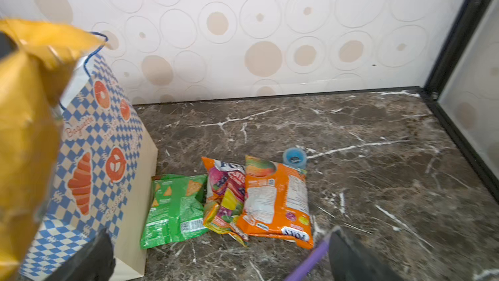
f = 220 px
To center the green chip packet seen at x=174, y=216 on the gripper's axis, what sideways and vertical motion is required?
left: 3.3 in, down: 10.0 in
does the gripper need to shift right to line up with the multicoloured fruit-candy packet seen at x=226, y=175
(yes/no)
yes
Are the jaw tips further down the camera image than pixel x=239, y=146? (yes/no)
yes
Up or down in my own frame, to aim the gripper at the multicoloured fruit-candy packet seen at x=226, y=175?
down
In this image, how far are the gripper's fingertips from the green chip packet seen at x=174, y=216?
13.8 in
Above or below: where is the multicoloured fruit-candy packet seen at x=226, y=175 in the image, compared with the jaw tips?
above
